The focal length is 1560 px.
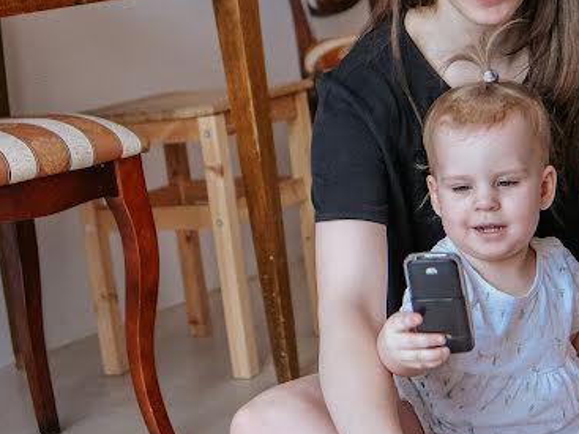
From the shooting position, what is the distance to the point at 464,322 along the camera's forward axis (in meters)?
1.58

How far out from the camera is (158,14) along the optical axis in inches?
133

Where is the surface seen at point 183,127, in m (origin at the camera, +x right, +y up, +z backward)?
(-0.18, 0.16, -2.69)

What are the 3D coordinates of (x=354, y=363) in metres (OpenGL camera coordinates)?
(0.07, -0.15, -1.65)

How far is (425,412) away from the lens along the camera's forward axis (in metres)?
1.81

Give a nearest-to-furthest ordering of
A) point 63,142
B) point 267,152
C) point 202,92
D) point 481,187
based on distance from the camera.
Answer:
point 481,187, point 63,142, point 267,152, point 202,92

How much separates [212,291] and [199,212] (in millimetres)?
707

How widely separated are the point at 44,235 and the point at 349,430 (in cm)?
165

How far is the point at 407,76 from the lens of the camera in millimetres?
1833

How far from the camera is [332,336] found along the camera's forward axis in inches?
66.4

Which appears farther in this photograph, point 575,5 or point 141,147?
point 141,147

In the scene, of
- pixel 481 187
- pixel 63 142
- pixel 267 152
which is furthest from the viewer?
pixel 267 152

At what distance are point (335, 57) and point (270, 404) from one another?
1689 mm

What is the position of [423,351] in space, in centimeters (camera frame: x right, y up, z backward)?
(13, -13, -157)

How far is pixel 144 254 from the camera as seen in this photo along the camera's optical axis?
7.42 ft

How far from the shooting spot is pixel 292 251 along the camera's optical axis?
12.0 feet

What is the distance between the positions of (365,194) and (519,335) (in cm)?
23

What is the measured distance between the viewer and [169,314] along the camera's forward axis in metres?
3.31

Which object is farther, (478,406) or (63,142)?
(63,142)

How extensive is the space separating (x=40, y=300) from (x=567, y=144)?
38.9 inches

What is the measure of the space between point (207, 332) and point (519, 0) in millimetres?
1460

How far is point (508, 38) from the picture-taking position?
1.82m

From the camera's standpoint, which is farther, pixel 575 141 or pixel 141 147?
pixel 141 147
